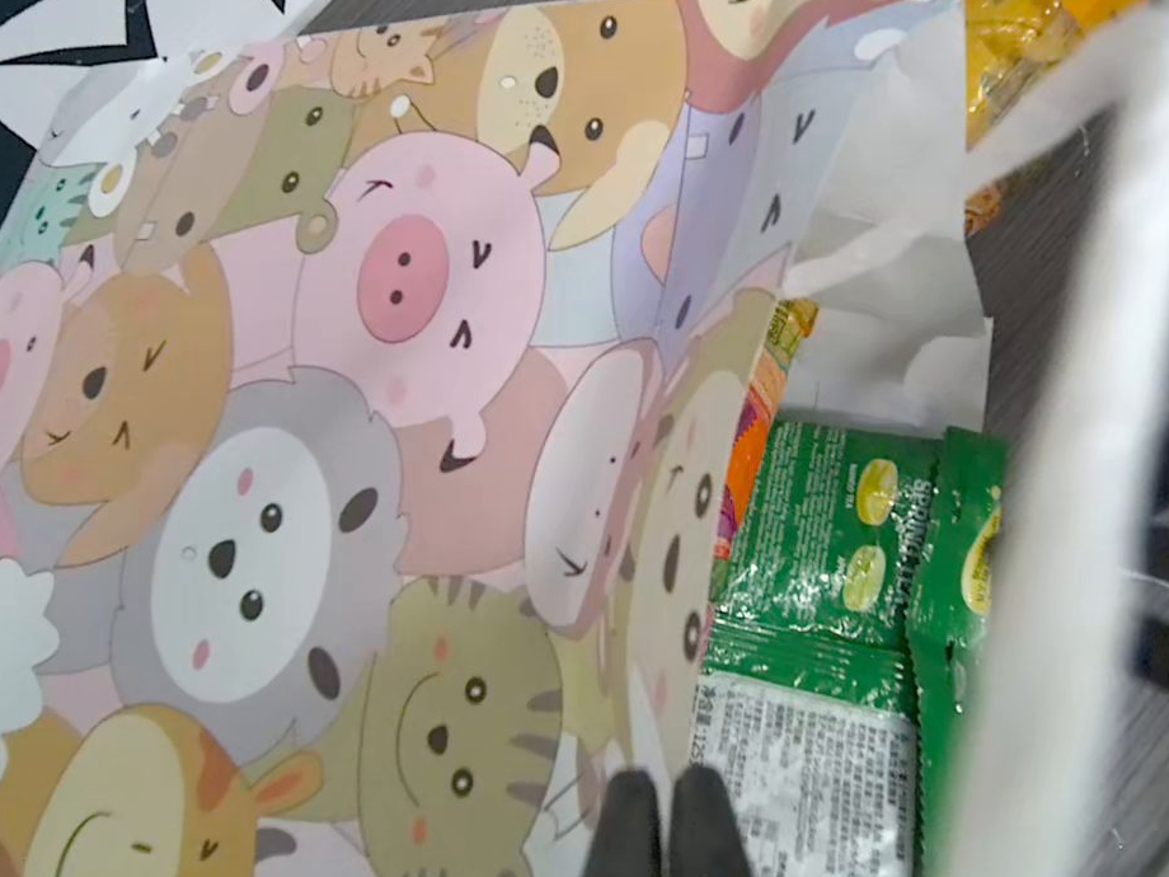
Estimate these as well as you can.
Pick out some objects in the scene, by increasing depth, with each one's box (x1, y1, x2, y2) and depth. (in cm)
green snack packet: [906, 428, 1009, 874], 24.1 cm
green snack packet: [714, 419, 942, 649], 25.0 cm

